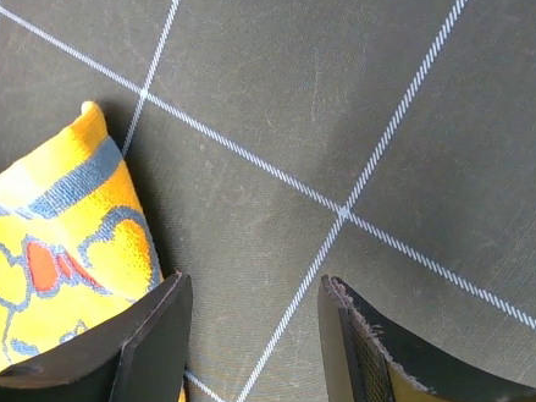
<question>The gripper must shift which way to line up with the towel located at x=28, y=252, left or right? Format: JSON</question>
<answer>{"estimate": "left"}</answer>
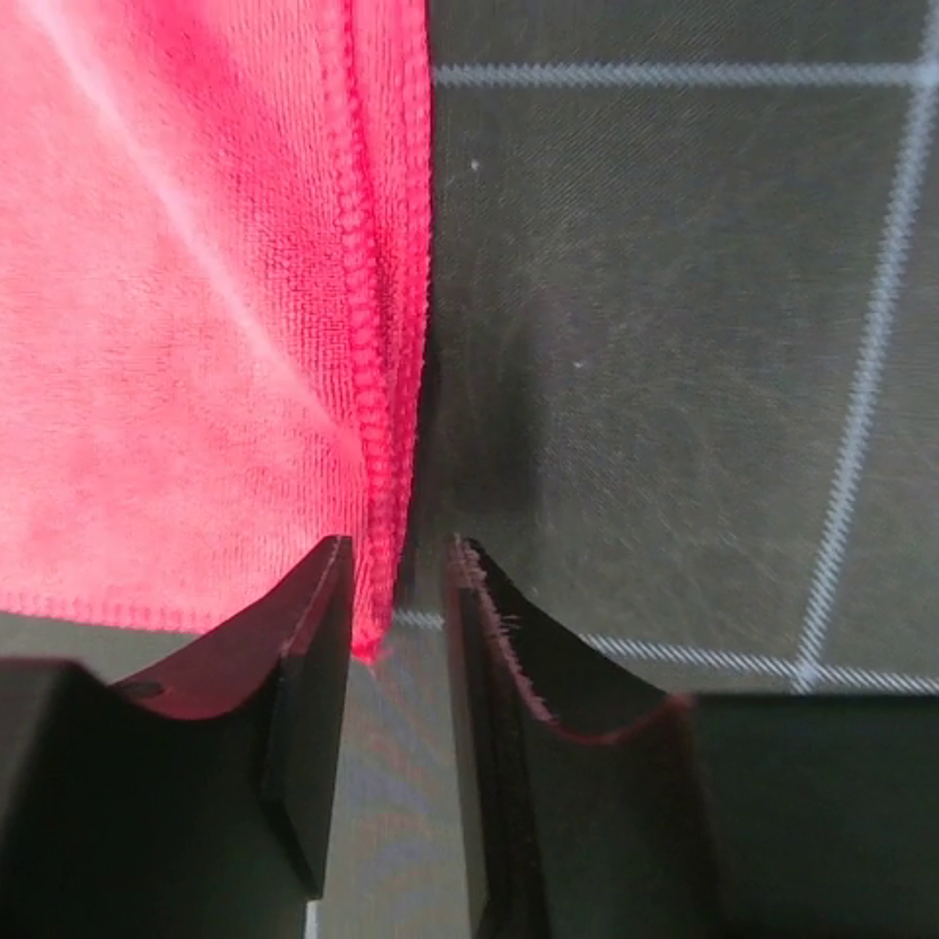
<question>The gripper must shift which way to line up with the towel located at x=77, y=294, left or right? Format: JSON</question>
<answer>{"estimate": "left"}</answer>
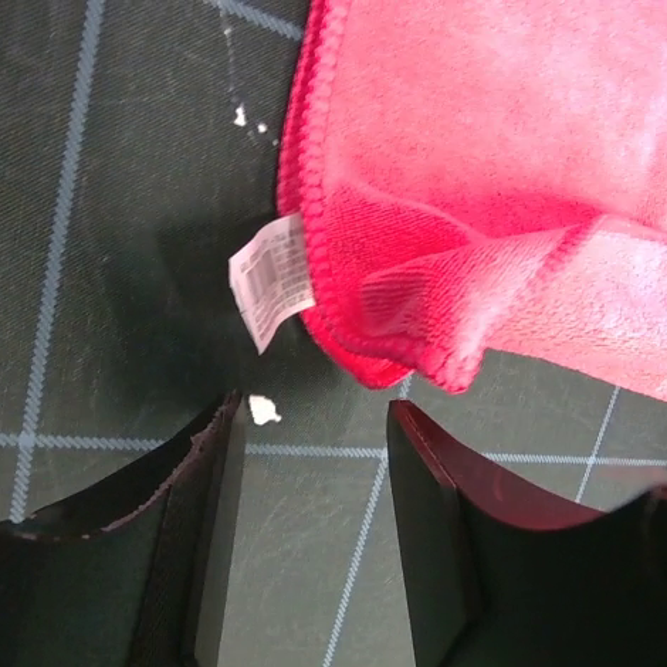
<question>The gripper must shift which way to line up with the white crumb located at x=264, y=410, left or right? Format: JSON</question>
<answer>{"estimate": "left"}</answer>
